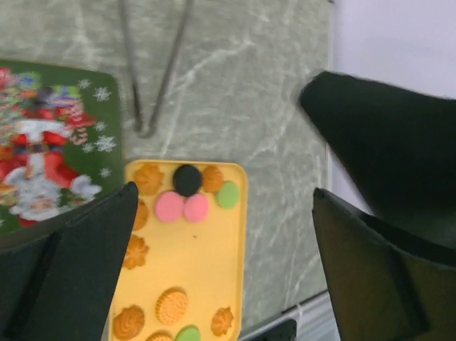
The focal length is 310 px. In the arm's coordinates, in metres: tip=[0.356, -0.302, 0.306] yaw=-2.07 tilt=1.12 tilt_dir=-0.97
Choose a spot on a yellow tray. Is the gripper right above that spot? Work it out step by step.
Yellow tray: pixel (194, 257)
Going straight down, the gripper lands at: (80, 179)
Error right in the image: about 0.185 m
Error up in the image: about -0.122 m
Image right, in the arm's axes = (cos(yaw), sin(yaw)) = (cos(-2.07), sin(-2.07)) = (-0.479, -0.878)
Image up, in the arm's axes = (-sin(yaw), cos(yaw)) = (0.878, -0.479)
Move = error right * image right + error up * image up = 0.185 * (-0.479, -0.878) + (-0.122) * (0.878, -0.479) = (-0.196, -0.104) m
New position = tip + move = (0.356, -0.302) + (-0.196, -0.104) = (0.160, -0.406) m
Length of the move = sqrt((-0.196)^2 + (-0.104)^2) = 0.222 m
Lined up (within 0.02 m)? 0.222 >= 0.02, so no
